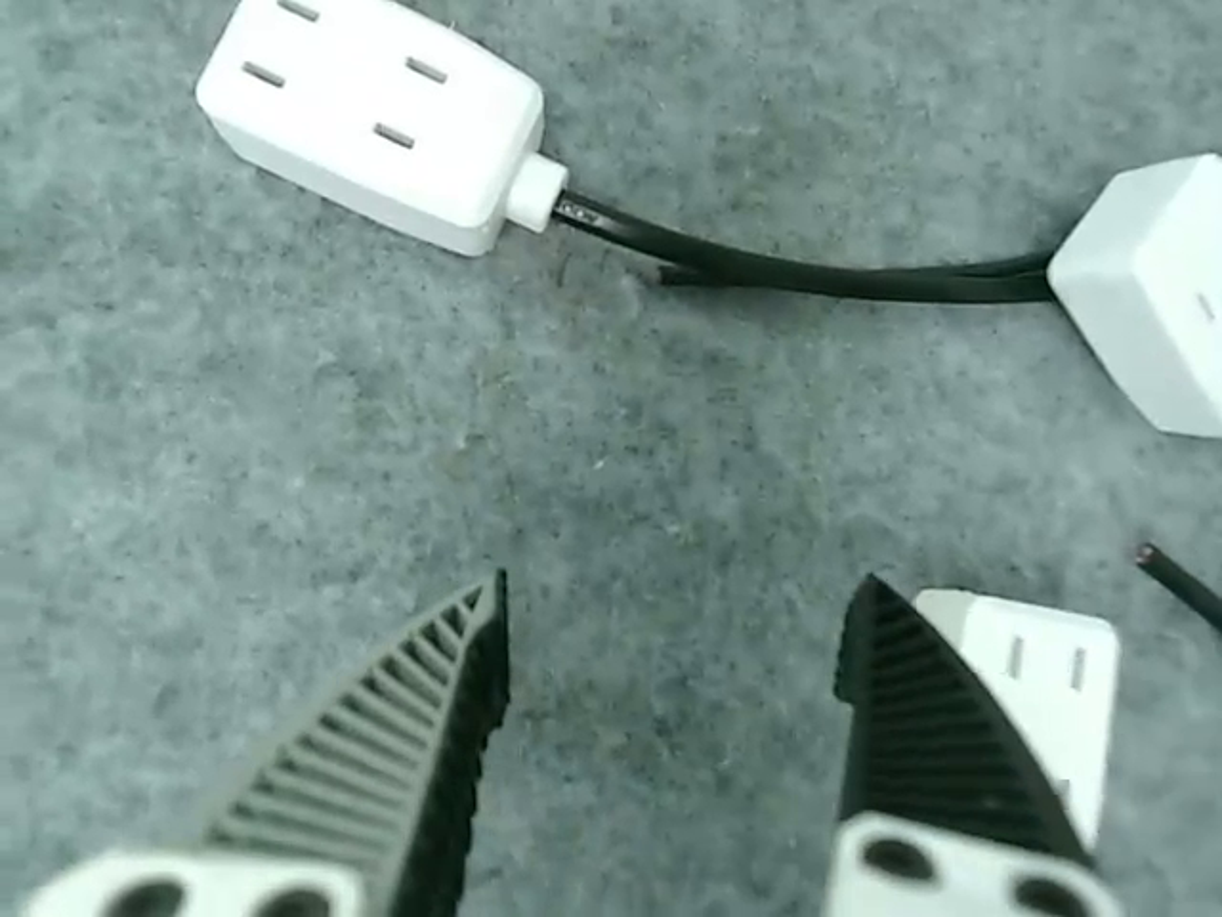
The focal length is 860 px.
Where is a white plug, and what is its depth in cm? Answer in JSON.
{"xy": [358, 100], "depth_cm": 13.7}
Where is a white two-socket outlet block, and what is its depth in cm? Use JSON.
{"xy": [1045, 660], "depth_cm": 14.3}
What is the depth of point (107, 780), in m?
0.135
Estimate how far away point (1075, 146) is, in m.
0.186
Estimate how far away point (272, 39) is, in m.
0.137
